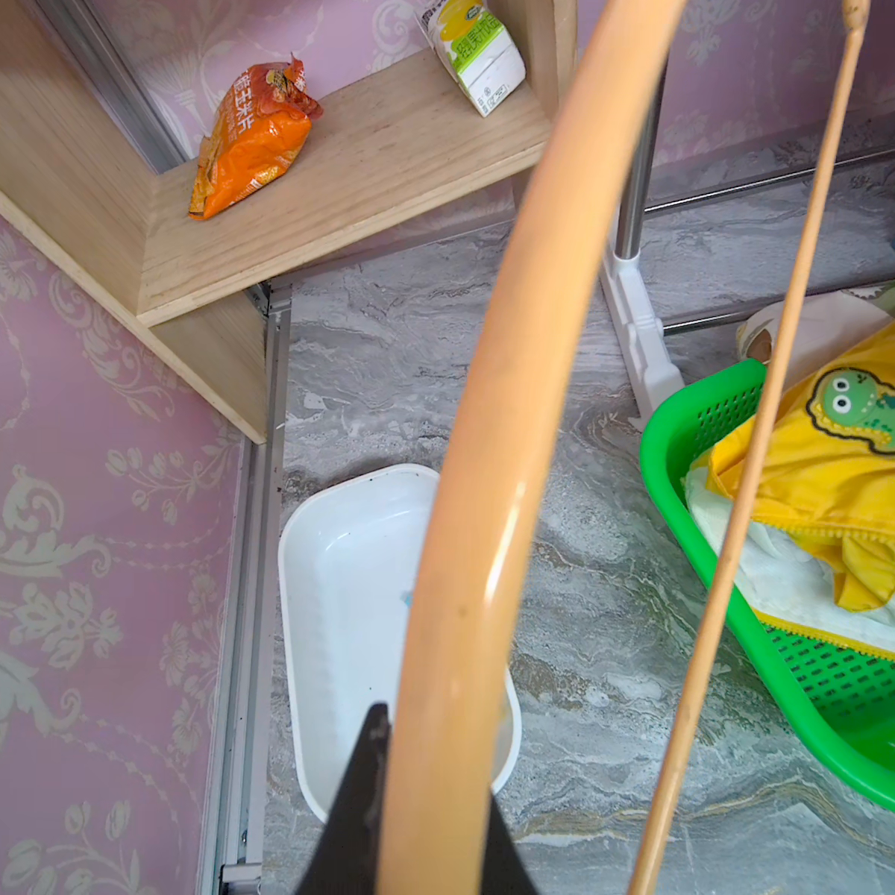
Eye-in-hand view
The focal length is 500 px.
Input: Width of the orange snack bag at 267,113 please.
Output: 8 cm
Input: What's the range from the camera to the small carton at 471,42?
Output: 38 cm
Input: how far away is the orange snack bag at 267,113 from the white tray at 352,538
Output: 36 cm
Input: In the real world, how long is the orange snack bag at 267,113?
Output: 16 cm
